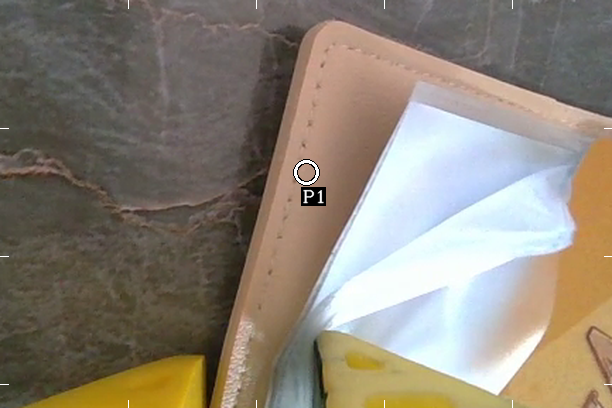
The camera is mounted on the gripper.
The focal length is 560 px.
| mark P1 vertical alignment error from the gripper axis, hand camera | Up by 3 centimeters. |
